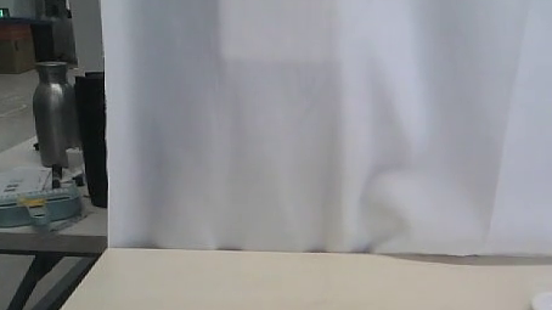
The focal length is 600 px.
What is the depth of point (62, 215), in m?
0.818
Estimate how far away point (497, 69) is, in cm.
62.0
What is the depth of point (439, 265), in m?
0.686
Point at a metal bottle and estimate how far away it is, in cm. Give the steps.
Position in the image: (54, 95)
Edges: (49, 63), (60, 164)
Apparent span = sqrt((60 - 49)^2 + (164 - 63)^2) = 102 px
Real span: about 17.0 cm
Depth = focal length * real span / apparent span = 600 * 17.0 / 102 = 100.0 cm
